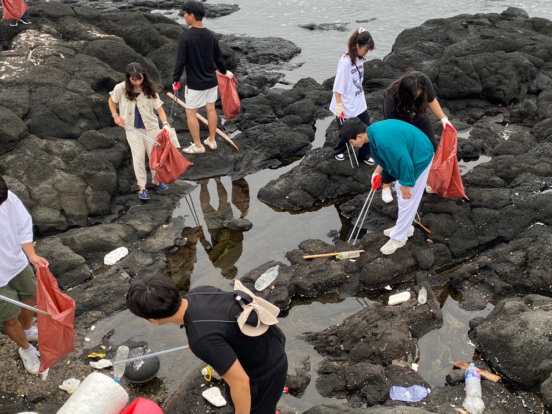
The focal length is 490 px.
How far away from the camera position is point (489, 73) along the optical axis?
33.8 feet

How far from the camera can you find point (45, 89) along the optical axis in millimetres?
8601

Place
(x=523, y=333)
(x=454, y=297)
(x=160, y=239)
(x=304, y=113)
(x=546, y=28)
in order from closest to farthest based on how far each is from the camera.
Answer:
(x=523, y=333)
(x=454, y=297)
(x=160, y=239)
(x=304, y=113)
(x=546, y=28)

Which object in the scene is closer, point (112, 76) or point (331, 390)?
point (331, 390)

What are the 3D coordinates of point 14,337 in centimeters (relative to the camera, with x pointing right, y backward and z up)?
(-253, -495, -127)

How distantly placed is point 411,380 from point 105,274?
3.94m

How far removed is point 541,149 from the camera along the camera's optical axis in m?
7.76

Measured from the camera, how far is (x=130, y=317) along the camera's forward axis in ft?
19.3

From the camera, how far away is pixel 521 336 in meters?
4.65

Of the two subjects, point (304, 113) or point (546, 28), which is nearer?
point (304, 113)

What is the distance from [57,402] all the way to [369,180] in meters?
5.22

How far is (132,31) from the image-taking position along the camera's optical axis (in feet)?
37.4

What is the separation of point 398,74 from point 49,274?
903 centimetres

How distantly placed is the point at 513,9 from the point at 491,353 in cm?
1219

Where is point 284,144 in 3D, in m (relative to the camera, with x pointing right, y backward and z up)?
(0.17, -9.08, 1.15)

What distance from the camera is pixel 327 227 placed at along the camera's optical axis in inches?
286

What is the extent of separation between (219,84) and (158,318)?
621 centimetres

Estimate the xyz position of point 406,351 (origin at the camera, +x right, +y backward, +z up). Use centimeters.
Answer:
(135, -505, -150)

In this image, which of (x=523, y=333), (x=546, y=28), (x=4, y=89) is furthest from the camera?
(x=546, y=28)

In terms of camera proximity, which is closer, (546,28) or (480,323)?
(480,323)

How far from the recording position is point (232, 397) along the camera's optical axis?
303cm

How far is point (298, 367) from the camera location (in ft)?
16.7

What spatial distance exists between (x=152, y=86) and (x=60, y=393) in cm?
395
